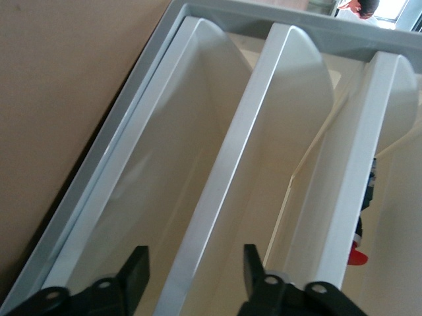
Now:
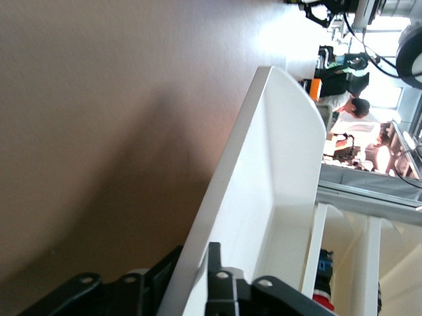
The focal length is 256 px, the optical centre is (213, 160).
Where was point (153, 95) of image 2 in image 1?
out of view
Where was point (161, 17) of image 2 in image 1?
out of view
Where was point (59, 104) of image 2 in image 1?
out of view
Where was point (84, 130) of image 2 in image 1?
out of view
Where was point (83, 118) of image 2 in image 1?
out of view
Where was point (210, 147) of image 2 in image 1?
out of view
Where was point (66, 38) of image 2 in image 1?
out of view
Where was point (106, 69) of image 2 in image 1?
out of view
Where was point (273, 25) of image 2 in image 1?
out of view
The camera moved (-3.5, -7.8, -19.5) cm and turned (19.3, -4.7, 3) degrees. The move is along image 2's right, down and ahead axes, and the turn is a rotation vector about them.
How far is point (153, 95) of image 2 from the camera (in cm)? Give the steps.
In image 1: out of view, so can't triangulate
Depth by eye ≈ 21.9 cm
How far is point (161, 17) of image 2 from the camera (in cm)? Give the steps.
In image 1: out of view, so can't triangulate
Depth by eye ≈ 20.8 cm
